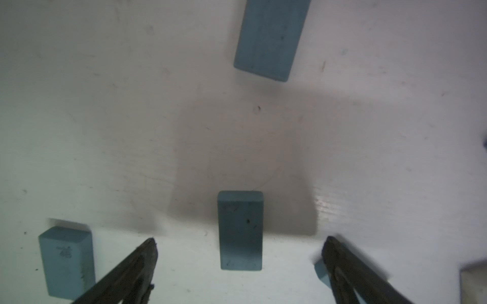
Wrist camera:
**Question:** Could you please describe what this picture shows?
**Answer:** Several blue-grey rectangular blocks lie spread out on a pale, flat surface, with two dark gripper fingers reaching in from the bottom edge and a shadow across the middle.

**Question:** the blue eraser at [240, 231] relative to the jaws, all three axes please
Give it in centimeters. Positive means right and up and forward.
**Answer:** -0.1, 0.8, 0.3

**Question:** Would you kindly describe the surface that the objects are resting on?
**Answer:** They are resting on a pale, greyish, slightly shiny flat surface with a few marks on it.

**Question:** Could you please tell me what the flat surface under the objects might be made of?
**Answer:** Possibly painted or laminated board

